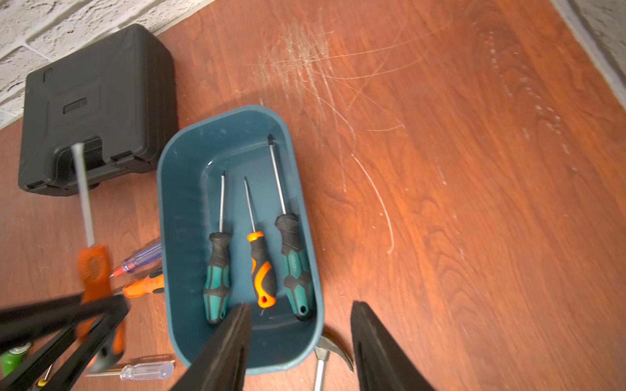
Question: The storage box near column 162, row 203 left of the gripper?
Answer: yes

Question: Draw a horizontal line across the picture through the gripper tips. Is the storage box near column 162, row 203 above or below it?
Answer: above

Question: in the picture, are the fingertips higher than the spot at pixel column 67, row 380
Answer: yes

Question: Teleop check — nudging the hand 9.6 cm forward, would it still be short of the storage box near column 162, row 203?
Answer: yes

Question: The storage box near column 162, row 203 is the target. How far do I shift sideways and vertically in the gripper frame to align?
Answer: 16.5 cm to the left; 3.3 cm down

